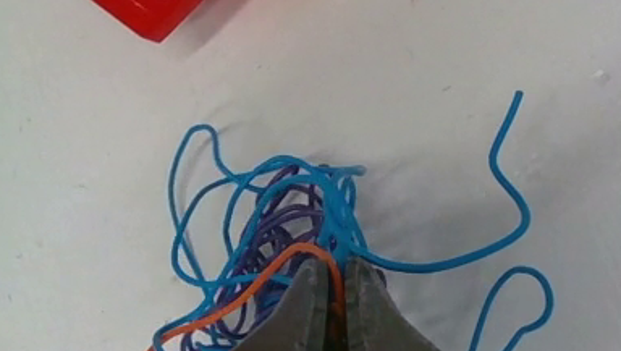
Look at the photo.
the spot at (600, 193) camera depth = 19 cm.
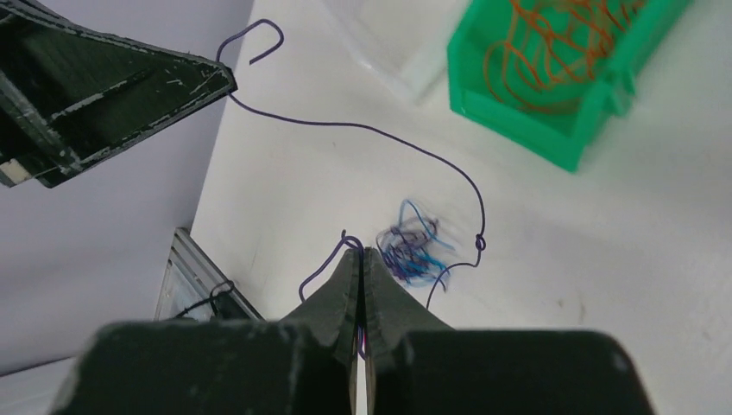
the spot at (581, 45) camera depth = 29 cm.
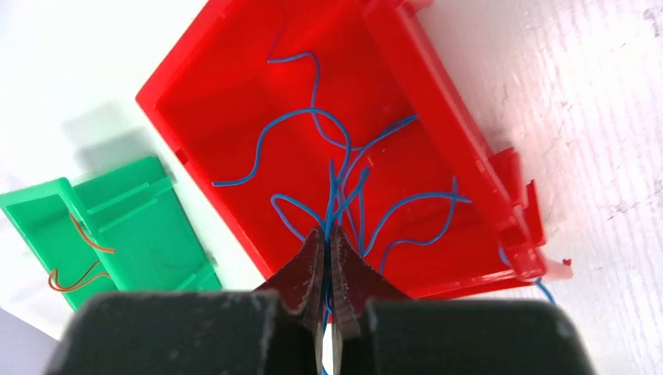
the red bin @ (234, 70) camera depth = 16 cm.
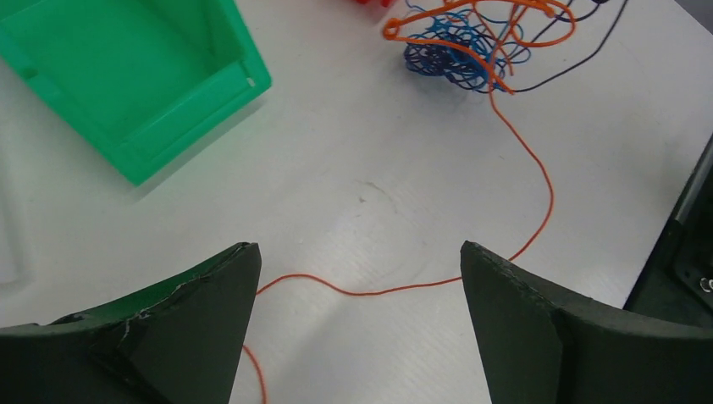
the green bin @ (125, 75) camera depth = 28 cm.
